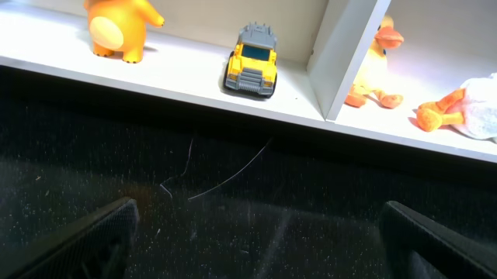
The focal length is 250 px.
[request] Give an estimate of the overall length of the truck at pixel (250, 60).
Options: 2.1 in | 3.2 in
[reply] 3.2 in
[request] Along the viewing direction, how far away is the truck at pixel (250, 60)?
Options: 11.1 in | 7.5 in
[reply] 11.1 in
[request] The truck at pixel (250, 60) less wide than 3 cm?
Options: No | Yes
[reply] No
